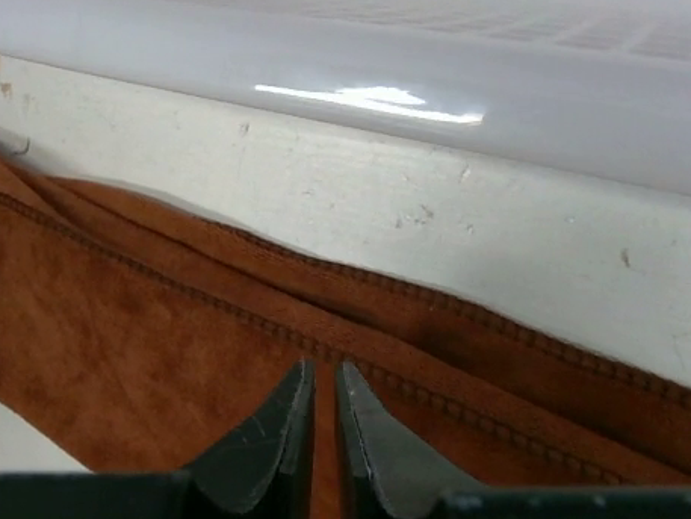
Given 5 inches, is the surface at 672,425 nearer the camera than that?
No.

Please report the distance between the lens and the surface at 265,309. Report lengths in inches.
It's roughly 8.4 inches from the lens.

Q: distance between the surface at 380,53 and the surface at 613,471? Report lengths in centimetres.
Best guess: 13.7 centimetres.

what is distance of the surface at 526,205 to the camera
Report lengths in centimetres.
Somewhere near 17.8 centimetres.

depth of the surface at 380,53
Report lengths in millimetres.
The depth is 90 millimetres.

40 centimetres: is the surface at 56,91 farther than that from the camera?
No.

